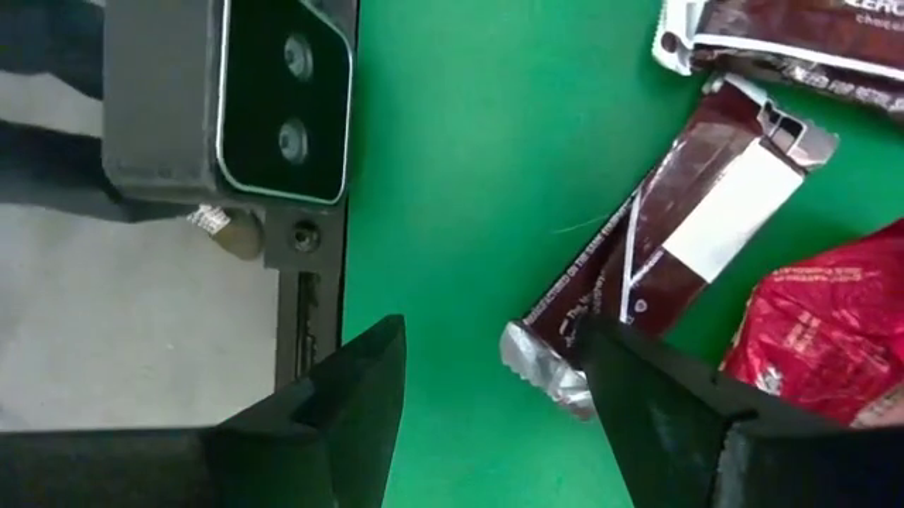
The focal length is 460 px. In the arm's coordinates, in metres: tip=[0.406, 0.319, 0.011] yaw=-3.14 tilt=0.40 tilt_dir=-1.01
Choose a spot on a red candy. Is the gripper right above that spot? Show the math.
Red candy: at (834, 332)
Where the gripper would land: (505, 330)
Gap right in the picture ≈ 0.068 m
Gap up in the picture ≈ 0.004 m
Picture right, in the arm's axes = (cos(yaw), sin(yaw)) = (cos(-3.14), sin(-3.14)) = (-1.000, -0.002)
Picture up, in the arm's axes = (-sin(yaw), cos(yaw)) = (0.002, -1.000)
Move = gap right × picture right + gap up × picture up = 0.068 × (-1.000, -0.002) + 0.004 × (0.002, -1.000) = (-0.068, -0.004) m
Goal = tip + move = (0.406, 0.319) + (-0.068, -0.004) = (0.338, 0.315) m
Length of the move = √((-0.068)² + (-0.004)²) = 0.068 m
Lined up (within 0.02 m)? 0.068 ≥ 0.02, so no
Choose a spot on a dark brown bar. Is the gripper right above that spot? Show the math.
Dark brown bar: at (664, 246)
Where the gripper would land: (505, 330)
Gap right in the picture ≈ 0.035 m
Gap up in the picture ≈ 0.021 m
Picture right, in the arm's axes = (cos(yaw), sin(yaw)) = (cos(-3.14), sin(-3.14)) = (-1.000, -0.002)
Picture up, in the arm's axes = (-sin(yaw), cos(yaw)) = (0.002, -1.000)
Move = gap right × picture right + gap up × picture up = 0.035 × (-1.000, -0.002) + 0.021 × (0.002, -1.000) = (-0.035, -0.021) m
Goal = tip + move = (0.406, 0.319) + (-0.035, -0.021) = (0.371, 0.298) m
Length of the move = √((-0.035)² + (-0.021)²) = 0.041 m
Lined up (within 0.02 m)? 0.041 ≥ 0.02, so no
